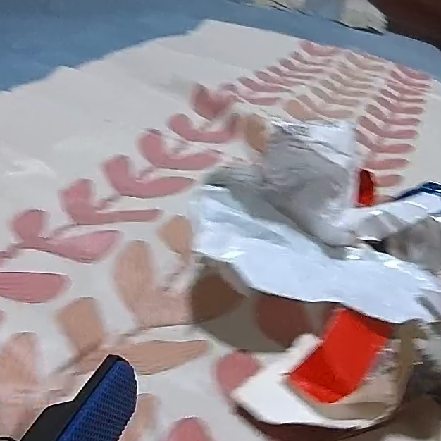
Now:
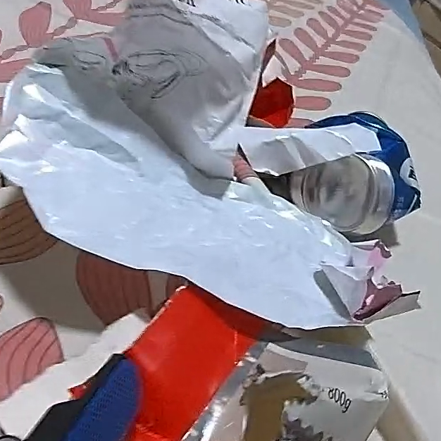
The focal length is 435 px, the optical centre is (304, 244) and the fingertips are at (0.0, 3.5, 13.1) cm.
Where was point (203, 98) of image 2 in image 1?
[323, 194]
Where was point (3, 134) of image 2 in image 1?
[196, 233]
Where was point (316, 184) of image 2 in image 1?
[406, 241]
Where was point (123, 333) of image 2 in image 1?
[306, 343]
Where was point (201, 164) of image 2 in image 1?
[328, 239]
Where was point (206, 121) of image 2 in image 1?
[328, 209]
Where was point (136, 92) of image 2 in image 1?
[276, 197]
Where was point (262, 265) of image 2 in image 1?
[383, 295]
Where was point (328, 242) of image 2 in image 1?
[421, 278]
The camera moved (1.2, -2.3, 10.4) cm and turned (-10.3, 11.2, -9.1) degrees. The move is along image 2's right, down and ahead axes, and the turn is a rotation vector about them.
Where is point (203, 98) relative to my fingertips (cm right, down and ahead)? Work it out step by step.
In image 1: (323, 194)
Lens distortion: too large to triangulate
Depth: about 19.3 cm
Right of the camera: about -4.7 cm
Down from the camera: about -6.9 cm
From the fingertips = (right, down, depth) - fingertips = (-4.7, -6.9, 19.3) - (0.0, 3.5, 13.1) = (-4.7, -10.4, 6.2) cm
If I closed now, would that point be between the fingertips? no
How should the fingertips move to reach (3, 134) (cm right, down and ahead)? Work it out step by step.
In image 1: (196, 233)
Lens distortion: too large to triangulate
Depth: about 14.3 cm
Right of the camera: about -12.3 cm
Down from the camera: about -4.5 cm
From the fingertips = (right, down, depth) - fingertips = (-12.3, -4.5, 14.3) - (0.0, 3.5, 13.1) = (-12.3, -8.0, 1.2) cm
If I closed now, would that point be between the fingertips? no
